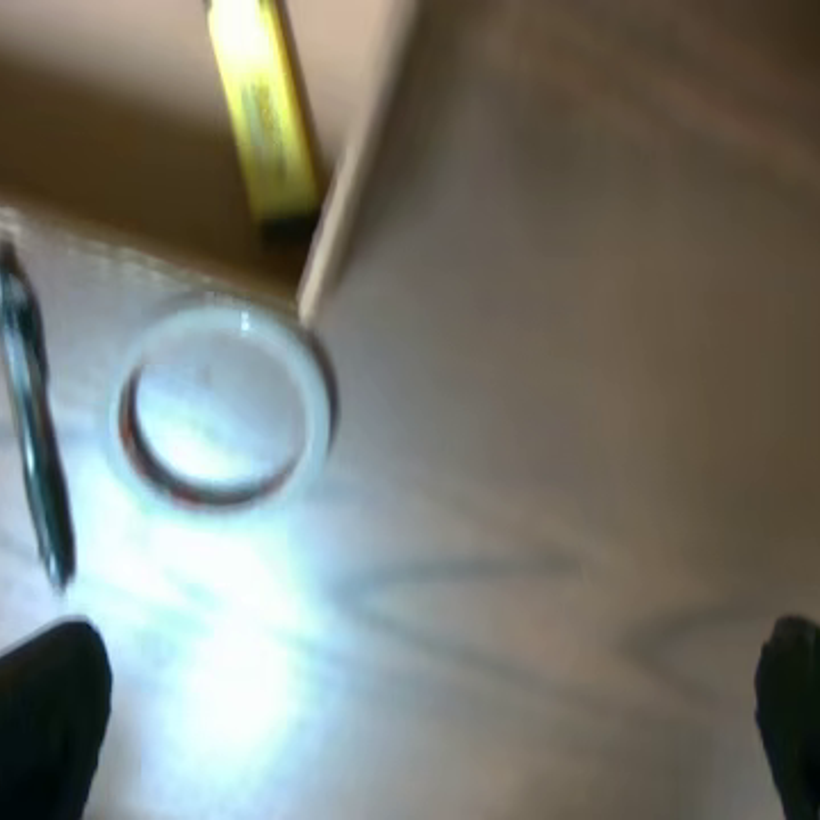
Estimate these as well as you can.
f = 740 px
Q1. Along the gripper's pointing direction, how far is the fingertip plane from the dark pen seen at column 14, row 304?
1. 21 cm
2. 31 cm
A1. 1

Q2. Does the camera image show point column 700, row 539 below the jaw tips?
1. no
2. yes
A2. 1

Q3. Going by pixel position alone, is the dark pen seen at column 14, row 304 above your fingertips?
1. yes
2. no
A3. 1

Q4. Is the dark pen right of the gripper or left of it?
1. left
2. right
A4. 1

